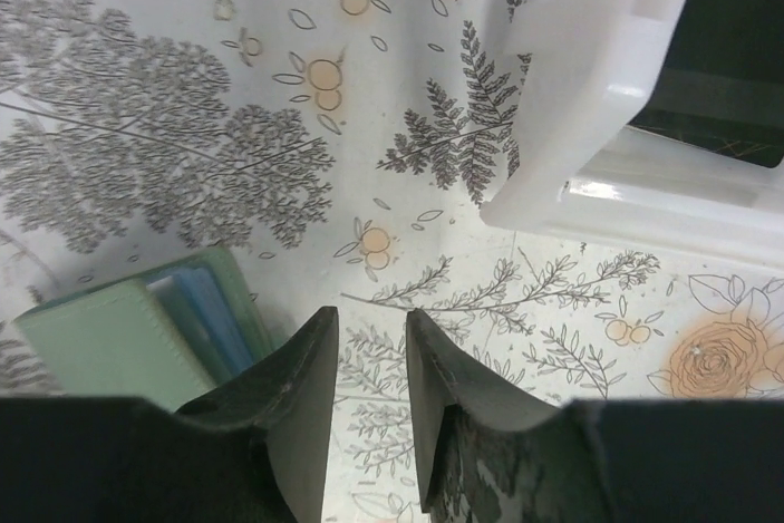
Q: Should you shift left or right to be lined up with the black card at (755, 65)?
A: Right.
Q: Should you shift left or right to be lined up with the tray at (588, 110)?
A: Right.
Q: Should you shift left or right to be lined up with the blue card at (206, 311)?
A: Left.
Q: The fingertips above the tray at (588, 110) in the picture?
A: No.
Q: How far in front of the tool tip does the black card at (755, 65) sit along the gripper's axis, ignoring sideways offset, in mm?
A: 66 millimeters.
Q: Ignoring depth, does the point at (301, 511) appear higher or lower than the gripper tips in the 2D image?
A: Lower.
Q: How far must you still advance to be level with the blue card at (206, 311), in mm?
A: 15 millimeters.
